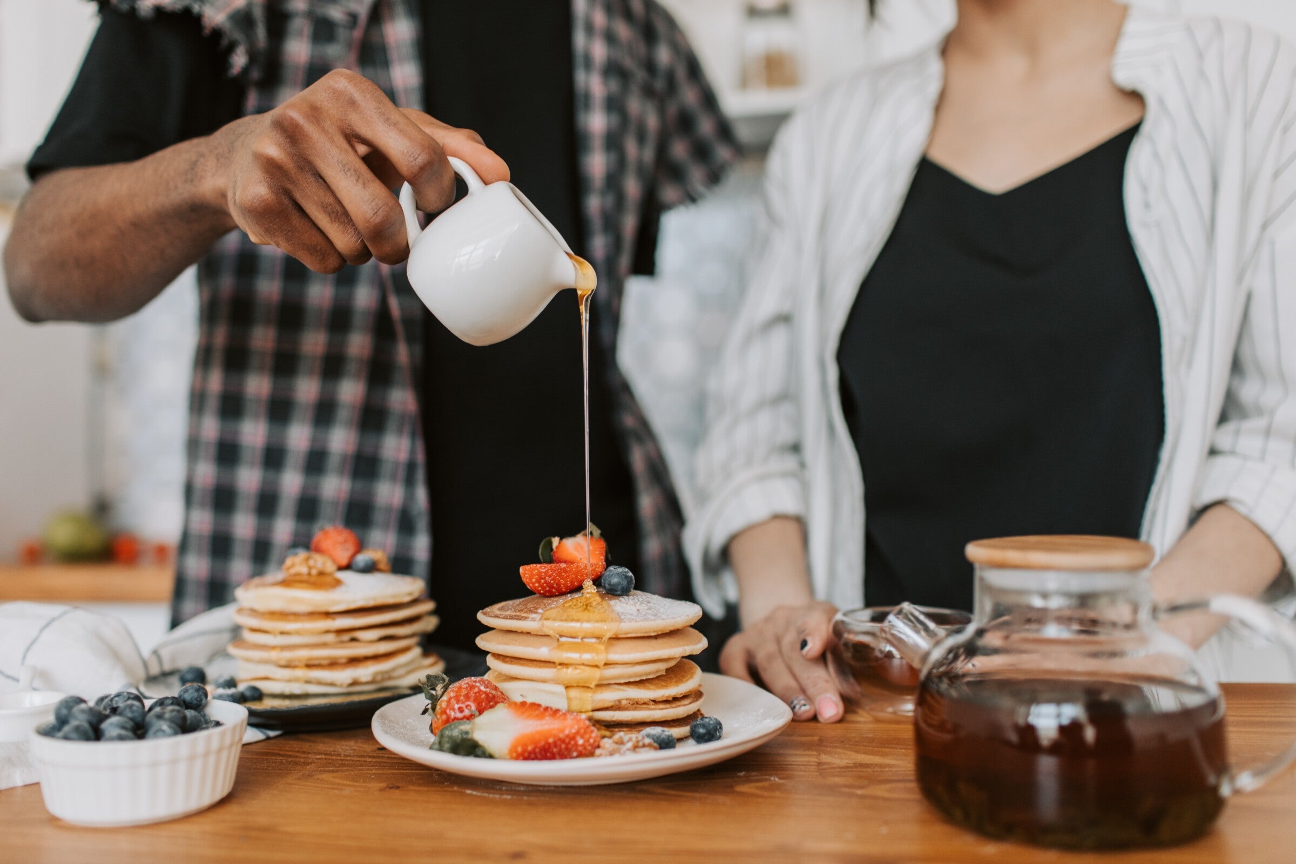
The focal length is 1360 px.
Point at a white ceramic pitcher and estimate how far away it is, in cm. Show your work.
Position in the image: (486, 261)
Endpoints: (400, 187), (543, 309)
Span in the image = sqrt((543 - 400)^2 + (309 - 187)^2) = 188 px
Physical span: about 9.5 cm
Depth = focal length * physical span / span in the image = 1360 * 9.5 / 188 = 68.7 cm
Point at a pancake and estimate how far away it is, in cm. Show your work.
Position in the image: (614, 645)
Endpoints: (477, 645), (705, 645)
Span in the image = 705 - 477 = 228 px
Physical span: about 11.8 cm
Depth = focal length * physical span / span in the image = 1360 * 11.8 / 228 = 70.4 cm
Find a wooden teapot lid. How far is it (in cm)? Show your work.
Position in the image: (1061, 552)
Endpoints: (964, 551), (1155, 553)
Span in the image = sqrt((1155 - 964)^2 + (553 - 551)^2) = 191 px
Physical span: about 7.9 cm
Depth = focal length * physical span / span in the image = 1360 * 7.9 / 191 = 56.3 cm
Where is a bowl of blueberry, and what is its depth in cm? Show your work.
Position in the image: (136, 757)
Endpoints: (38, 770), (243, 736)
Span in the image = sqrt((243 - 38)^2 + (770 - 736)^2) = 208 px
Physical span: about 9.2 cm
Depth = focal length * physical span / span in the image = 1360 * 9.2 / 208 = 60.2 cm
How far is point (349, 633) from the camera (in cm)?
83.1
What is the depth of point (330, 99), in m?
0.699
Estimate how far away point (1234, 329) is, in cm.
95.5
